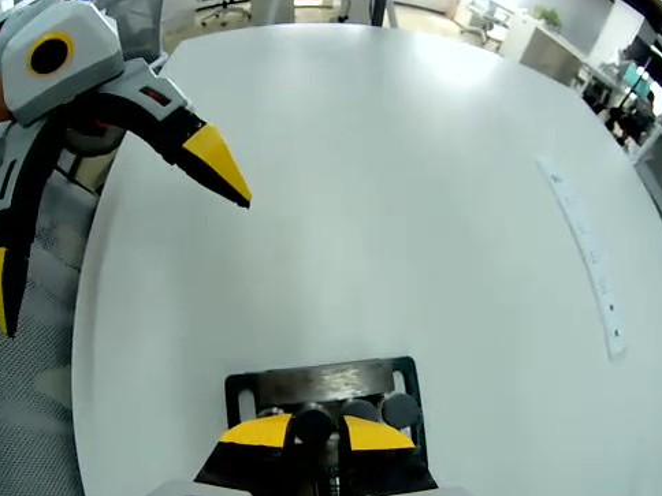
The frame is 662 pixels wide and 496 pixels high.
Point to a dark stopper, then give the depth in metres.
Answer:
(309, 425), 0.120 metres

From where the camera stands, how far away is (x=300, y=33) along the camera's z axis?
46.8cm

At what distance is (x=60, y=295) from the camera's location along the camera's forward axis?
19.5 cm

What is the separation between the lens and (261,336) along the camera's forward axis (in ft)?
0.662

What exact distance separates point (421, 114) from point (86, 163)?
1.778 metres

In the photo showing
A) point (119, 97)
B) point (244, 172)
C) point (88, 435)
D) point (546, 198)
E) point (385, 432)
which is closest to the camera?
point (385, 432)

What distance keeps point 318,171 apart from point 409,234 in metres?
0.107

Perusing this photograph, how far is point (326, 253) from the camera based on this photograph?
0.783 feet

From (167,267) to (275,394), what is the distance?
0.148 m

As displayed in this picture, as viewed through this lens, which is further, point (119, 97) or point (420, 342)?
point (420, 342)

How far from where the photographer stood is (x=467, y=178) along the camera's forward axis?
0.984 ft

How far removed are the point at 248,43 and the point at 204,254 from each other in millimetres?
454

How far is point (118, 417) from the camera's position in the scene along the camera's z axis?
0.509ft

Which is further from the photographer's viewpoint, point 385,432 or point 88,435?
point 88,435

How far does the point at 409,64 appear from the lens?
428 millimetres

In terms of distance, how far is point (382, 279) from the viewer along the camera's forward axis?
23.2 centimetres

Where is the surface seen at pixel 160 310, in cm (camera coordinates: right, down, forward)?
(-13.7, 4.8, 20.2)

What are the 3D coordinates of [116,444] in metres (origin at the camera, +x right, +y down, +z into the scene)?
(-0.169, 0.153, 0.143)
